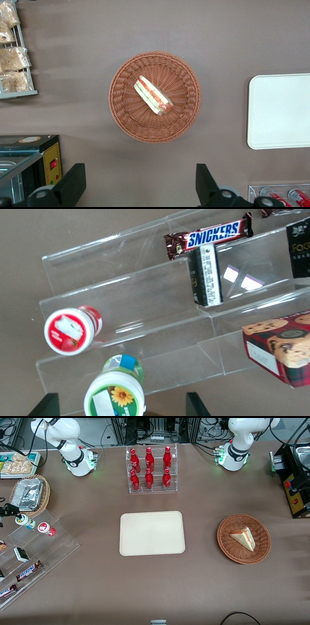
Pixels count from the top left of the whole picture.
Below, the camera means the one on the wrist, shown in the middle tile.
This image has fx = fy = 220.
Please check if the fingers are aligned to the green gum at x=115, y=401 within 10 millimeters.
No.
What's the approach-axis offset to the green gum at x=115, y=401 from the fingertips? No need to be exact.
Around 0.03 meters.
